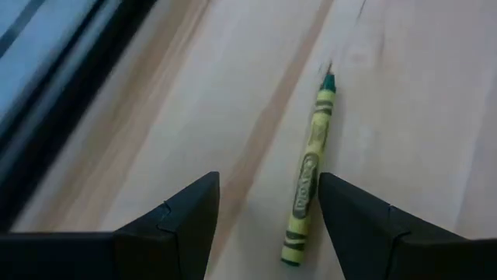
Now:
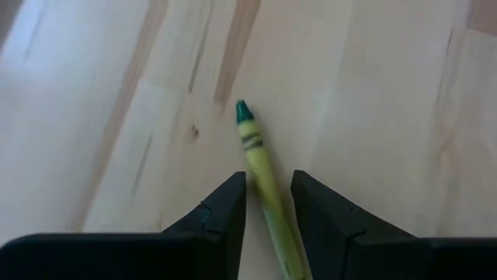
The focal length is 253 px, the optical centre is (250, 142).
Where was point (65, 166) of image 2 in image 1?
[336, 18]
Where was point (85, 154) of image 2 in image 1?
[350, 12]
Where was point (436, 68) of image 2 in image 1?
out of view
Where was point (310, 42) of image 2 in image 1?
out of view
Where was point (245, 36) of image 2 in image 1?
out of view
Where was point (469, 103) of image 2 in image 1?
out of view
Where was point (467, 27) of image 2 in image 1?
out of view
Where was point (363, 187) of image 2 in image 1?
out of view
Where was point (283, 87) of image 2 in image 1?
out of view
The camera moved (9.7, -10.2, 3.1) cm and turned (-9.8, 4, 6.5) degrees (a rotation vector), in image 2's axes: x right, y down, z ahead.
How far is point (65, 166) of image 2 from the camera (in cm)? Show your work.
Same point in image 1: (336, 18)
Lens distortion: small
With the camera's turn undone = (336, 18) rotated by (9.8, -4, -6.5) degrees = (307, -47)
Disparity in x = 307 - 65 = 242 px
Pixels from centre = 307 - 250 = 57 px
Depth = (focal length * move right - pixels from centre * move ahead) / disparity = (253 * 9.7 - 57 * 3.1) / 242 = (2454.1 - 176.7) / 242 = 2277.4 / 242 = 9.4 cm
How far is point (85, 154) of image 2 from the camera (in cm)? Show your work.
Same point in image 1: (350, 12)
Lens distortion: small
With the camera's turn undone = (350, 12) rotated by (9.8, -4, -6.5) degrees = (321, -55)
Disparity in x = 321 - 85 = 236 px
Pixels from centre = 321 - 250 = 71 px
Depth = (focal length * move right - pixels from centre * move ahead) / disparity = (253 * 9.7 - 71 * 3.1) / 236 = (2454.1 - 220.1) / 236 = 2234 / 236 = 9.5 cm
